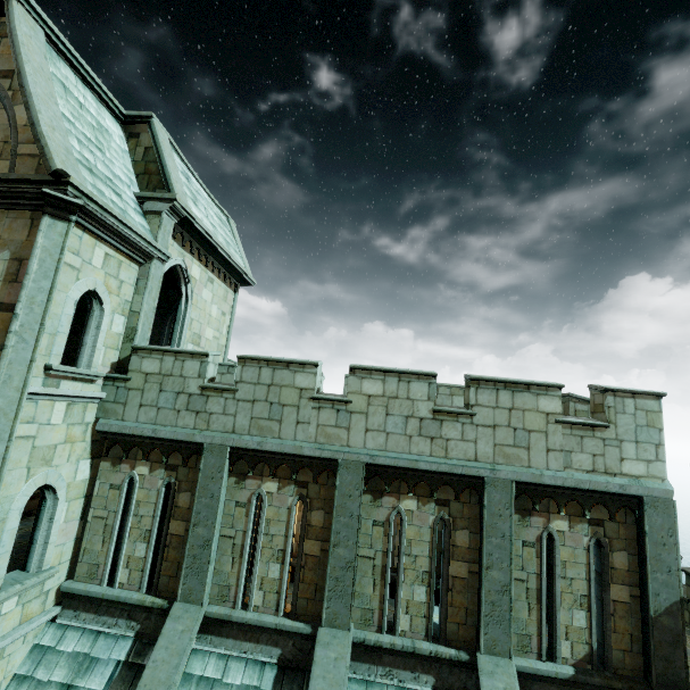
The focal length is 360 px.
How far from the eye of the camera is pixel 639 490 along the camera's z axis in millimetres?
7594

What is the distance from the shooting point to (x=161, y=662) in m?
7.21

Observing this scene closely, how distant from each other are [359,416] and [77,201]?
7.46 meters

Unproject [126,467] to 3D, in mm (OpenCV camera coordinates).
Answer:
(-5328, 3001, 8934)

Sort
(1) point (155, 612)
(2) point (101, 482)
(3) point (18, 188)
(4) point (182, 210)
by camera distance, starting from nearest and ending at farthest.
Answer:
(3) point (18, 188)
(1) point (155, 612)
(2) point (101, 482)
(4) point (182, 210)

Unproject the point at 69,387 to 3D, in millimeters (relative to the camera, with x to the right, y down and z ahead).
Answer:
(-6208, 952, 8235)

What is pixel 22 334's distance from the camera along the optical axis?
702cm

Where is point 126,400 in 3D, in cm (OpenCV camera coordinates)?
(-541, 138, 904)

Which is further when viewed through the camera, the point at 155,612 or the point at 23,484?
the point at 155,612

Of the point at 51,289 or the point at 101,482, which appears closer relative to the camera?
the point at 51,289

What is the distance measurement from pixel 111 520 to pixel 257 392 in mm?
4574

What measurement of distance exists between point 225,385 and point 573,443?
8032 millimetres

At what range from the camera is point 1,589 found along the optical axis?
7104 mm

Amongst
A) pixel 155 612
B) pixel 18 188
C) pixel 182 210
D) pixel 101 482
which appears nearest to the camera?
pixel 18 188

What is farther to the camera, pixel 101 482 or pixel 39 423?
pixel 101 482

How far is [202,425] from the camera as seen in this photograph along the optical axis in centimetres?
874

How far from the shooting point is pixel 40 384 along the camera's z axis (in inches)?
296

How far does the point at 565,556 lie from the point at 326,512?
513 centimetres

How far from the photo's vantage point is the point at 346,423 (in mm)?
8448

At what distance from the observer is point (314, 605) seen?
26.1 feet

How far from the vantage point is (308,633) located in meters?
7.71

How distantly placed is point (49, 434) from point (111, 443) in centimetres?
141

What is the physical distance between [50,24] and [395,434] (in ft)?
41.7
